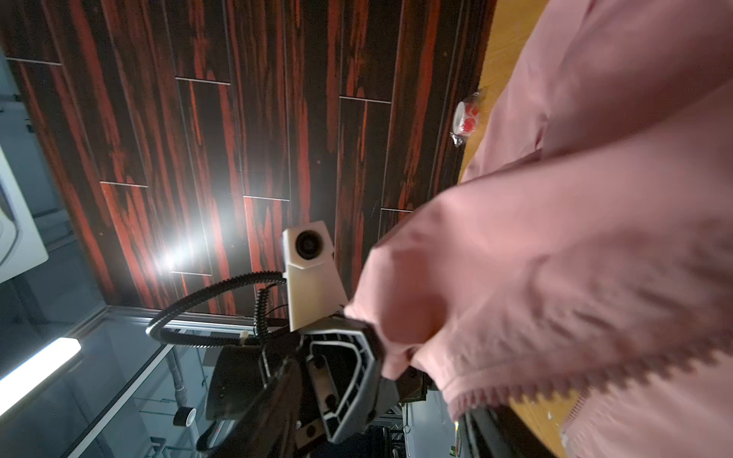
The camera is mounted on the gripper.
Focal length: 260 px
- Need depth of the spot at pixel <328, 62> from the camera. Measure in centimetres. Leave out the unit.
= 52.0
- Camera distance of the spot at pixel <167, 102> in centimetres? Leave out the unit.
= 54.6
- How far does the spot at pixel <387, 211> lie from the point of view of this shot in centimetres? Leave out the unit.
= 64.6
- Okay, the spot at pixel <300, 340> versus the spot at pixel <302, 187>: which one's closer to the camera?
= spot at pixel <300, 340>
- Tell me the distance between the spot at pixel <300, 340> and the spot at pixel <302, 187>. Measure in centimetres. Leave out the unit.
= 49.1
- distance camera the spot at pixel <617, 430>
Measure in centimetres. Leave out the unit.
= 17.2
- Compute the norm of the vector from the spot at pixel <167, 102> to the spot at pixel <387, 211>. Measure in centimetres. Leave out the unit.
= 53.0
